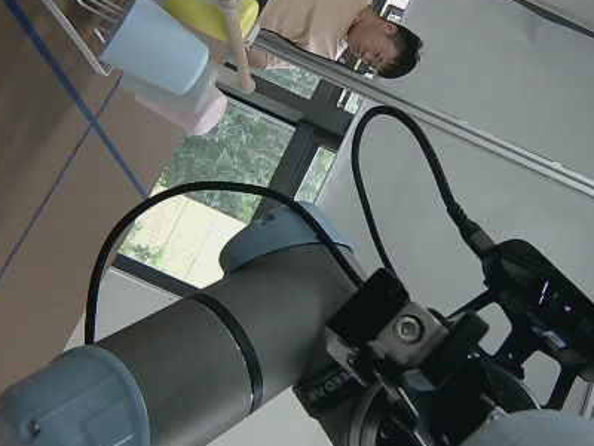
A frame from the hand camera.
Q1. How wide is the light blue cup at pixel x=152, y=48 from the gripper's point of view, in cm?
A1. Approximately 8.3 centimetres.

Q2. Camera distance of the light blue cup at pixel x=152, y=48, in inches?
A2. Approximately 25.1 inches.

